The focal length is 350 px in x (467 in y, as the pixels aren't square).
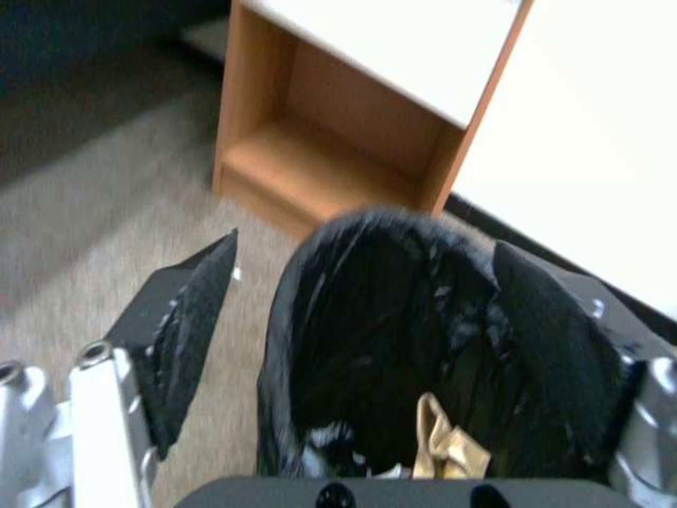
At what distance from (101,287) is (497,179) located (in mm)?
881

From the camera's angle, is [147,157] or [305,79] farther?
[305,79]

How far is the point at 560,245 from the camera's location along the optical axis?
924mm

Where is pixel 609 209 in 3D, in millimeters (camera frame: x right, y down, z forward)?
(686, -82, 857)

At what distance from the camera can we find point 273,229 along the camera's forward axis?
0.663m

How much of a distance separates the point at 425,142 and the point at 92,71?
2.558ft

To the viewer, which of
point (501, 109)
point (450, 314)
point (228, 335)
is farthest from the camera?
point (501, 109)

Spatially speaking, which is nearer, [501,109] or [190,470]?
[190,470]

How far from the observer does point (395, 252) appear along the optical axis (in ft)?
1.005

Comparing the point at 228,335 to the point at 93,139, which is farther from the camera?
the point at 93,139

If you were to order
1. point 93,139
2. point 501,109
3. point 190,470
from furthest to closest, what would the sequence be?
1. point 501,109
2. point 93,139
3. point 190,470

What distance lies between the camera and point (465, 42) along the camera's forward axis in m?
0.453

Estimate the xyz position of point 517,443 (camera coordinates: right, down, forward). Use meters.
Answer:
(0.152, 0.121, 0.289)

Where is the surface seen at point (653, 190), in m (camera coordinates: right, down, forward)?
(0.757, -0.113, 0.814)

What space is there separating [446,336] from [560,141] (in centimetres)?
71.6

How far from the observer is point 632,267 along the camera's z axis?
0.897 metres

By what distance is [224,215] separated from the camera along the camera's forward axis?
2.100ft

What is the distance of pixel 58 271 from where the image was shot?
0.456 metres

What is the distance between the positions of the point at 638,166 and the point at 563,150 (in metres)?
0.168

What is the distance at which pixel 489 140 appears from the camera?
2.853 ft

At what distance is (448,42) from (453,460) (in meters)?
0.386

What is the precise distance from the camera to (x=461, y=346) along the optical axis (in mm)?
321

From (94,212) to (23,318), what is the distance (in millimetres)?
169
